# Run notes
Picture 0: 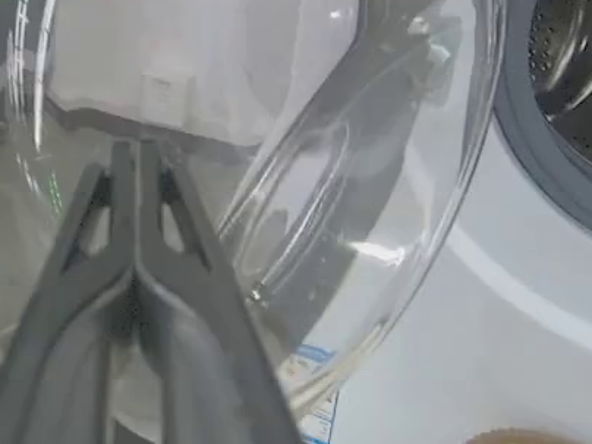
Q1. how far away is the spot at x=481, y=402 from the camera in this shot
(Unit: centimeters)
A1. approx. 67.7 centimeters

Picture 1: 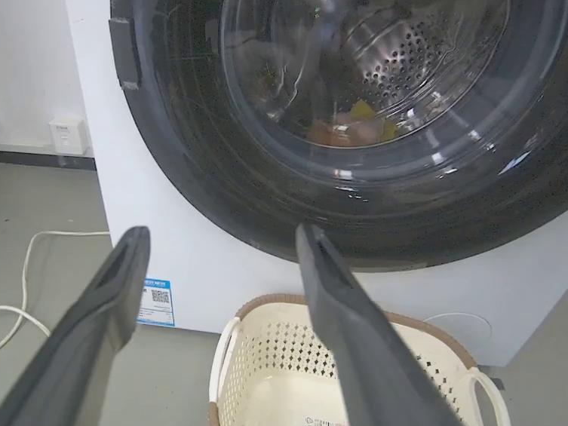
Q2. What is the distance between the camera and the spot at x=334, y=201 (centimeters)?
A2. approx. 42.8 centimeters

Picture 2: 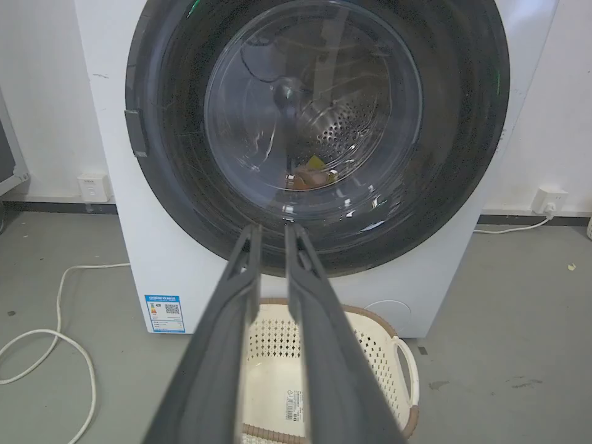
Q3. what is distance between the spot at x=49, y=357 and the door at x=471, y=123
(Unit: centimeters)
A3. approx. 88.7 centimeters

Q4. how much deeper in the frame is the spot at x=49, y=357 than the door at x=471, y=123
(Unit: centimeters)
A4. approx. 19.1 centimeters

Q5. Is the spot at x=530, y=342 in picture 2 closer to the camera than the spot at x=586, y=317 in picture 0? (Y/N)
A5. N

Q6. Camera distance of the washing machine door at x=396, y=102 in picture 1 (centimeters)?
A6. approx. 41.7 centimeters

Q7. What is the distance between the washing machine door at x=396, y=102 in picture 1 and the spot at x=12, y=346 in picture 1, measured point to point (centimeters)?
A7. approx. 69.6 centimeters

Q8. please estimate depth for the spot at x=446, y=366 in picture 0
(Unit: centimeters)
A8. approx. 67.0 centimeters

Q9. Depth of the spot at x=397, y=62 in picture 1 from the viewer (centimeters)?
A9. approx. 39.4 centimeters

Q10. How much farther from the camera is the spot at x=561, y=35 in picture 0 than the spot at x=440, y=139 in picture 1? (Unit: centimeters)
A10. 44.4 centimeters

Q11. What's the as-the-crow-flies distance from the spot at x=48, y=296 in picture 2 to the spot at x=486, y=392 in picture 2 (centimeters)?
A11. approx. 105.1 centimeters

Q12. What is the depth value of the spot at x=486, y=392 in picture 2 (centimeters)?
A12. approx. 62.0 centimeters

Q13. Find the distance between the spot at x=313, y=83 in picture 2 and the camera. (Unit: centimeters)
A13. approx. 43.1 centimeters

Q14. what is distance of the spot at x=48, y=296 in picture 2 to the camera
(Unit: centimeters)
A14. approx. 74.0 centimeters

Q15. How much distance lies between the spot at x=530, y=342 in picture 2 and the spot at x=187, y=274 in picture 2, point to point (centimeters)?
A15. approx. 80.4 centimeters

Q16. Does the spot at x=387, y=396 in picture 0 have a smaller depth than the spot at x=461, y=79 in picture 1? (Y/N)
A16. N

